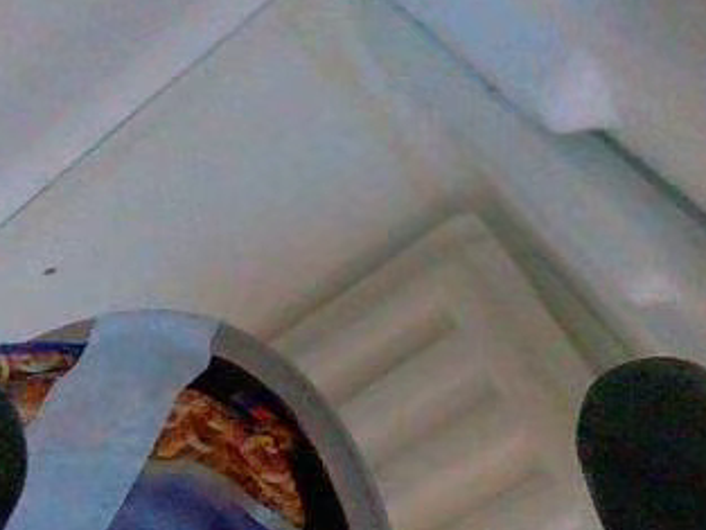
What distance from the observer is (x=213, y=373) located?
0.539 ft

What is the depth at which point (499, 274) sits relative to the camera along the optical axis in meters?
0.344

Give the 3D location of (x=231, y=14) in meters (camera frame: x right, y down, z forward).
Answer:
(-0.039, -0.078, 0.294)

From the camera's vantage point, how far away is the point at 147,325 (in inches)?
7.02

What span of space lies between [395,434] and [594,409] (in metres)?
0.232

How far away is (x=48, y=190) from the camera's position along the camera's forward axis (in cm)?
30.6

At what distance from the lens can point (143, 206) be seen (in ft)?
1.049

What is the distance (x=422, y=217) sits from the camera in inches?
14.24

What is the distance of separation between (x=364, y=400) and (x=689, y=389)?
251 millimetres

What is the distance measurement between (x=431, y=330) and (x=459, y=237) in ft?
0.131

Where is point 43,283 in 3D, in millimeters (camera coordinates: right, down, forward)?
(-114, 7, 327)

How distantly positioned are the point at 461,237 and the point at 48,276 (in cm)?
15.7

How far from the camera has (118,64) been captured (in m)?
0.290

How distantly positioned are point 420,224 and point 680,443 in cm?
28.3

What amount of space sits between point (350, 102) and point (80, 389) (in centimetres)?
18.0

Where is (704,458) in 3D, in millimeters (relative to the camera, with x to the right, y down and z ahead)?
(30, 17, 81)

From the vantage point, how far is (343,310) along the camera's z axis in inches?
14.42

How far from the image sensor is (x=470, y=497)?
299 mm
